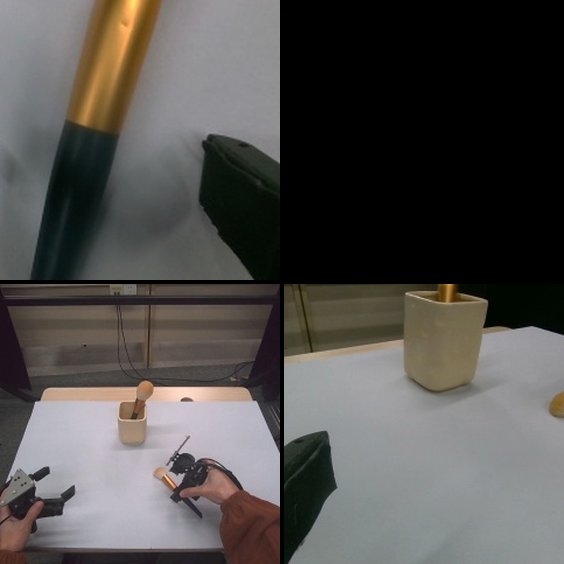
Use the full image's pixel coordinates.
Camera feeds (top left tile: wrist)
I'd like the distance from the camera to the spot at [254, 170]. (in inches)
The spot at [254, 170] sits about 3 in away.
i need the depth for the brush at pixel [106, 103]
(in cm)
Roughly 9 cm from the viewpoint.
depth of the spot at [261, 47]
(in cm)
Roughly 11 cm from the viewpoint.
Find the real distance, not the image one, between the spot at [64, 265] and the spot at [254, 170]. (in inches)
Straight line: 2 in.
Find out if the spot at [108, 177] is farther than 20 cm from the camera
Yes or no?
No
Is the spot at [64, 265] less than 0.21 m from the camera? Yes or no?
Yes
